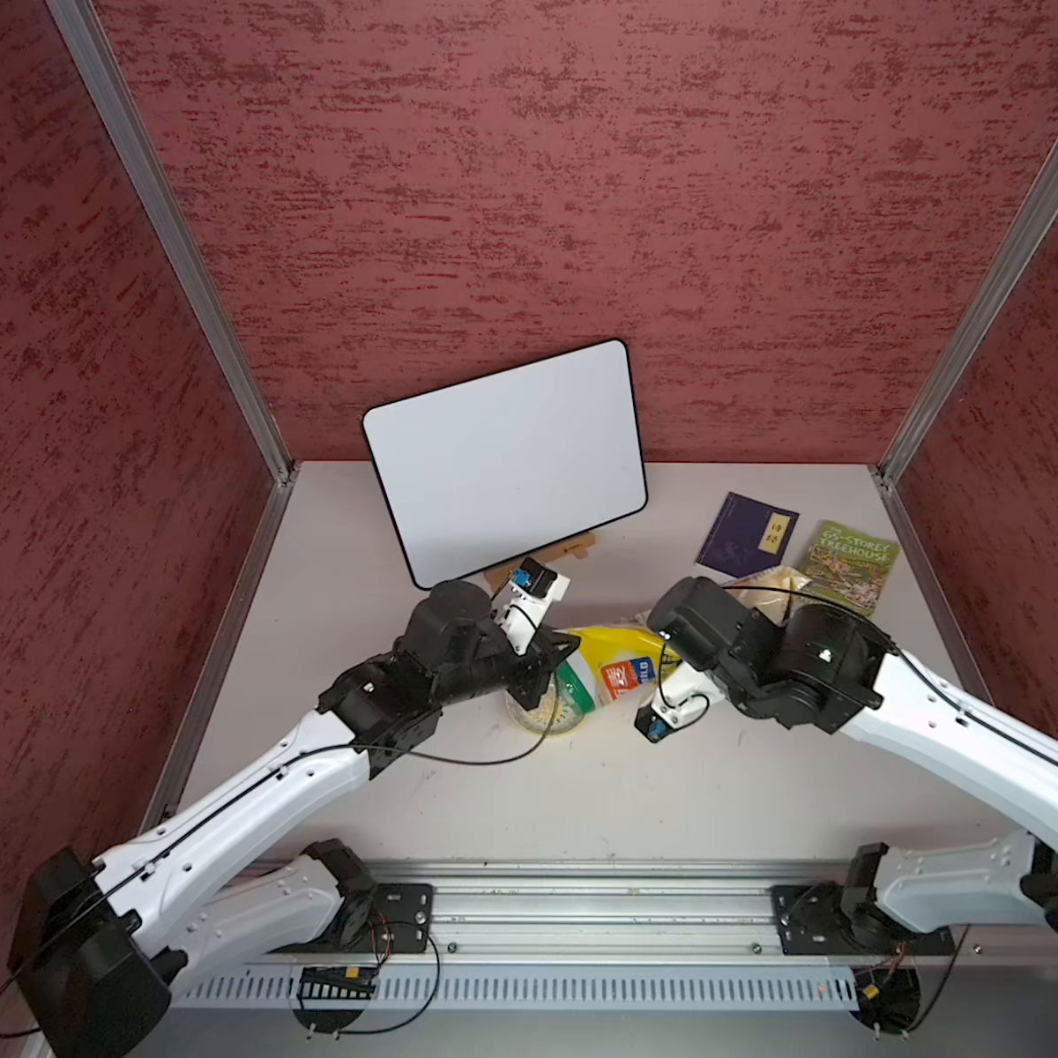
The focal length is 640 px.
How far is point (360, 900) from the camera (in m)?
0.657
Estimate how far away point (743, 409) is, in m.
1.171
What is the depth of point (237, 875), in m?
0.466
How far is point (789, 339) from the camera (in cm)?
105.7
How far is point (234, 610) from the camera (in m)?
1.077
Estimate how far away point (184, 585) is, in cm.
95.4
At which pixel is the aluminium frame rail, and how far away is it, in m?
(490, 896), 0.779 m
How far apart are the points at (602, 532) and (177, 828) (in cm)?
75.3
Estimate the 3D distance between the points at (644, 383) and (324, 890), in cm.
87.2
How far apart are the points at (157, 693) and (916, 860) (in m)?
0.951
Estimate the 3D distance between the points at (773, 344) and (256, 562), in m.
0.971
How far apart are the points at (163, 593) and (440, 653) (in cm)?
57.7
